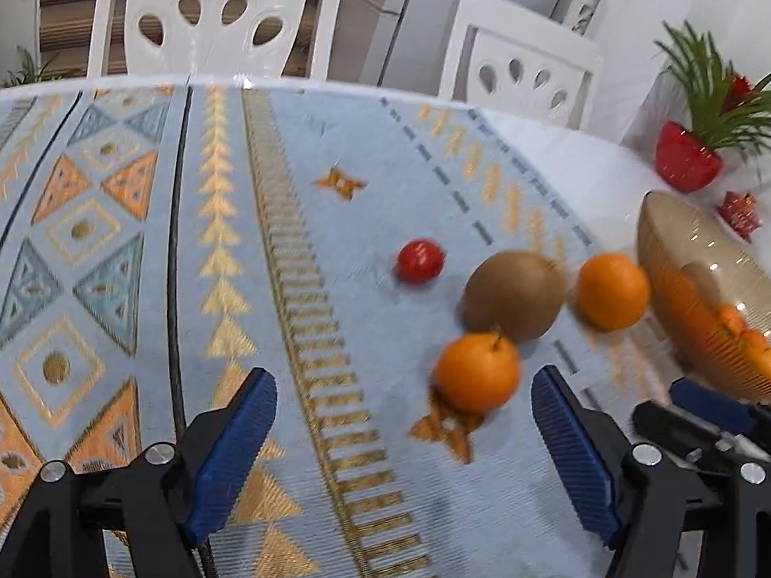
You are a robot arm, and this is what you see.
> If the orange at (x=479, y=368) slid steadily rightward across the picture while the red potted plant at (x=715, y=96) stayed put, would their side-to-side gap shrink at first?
yes
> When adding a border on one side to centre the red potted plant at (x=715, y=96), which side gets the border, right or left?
right
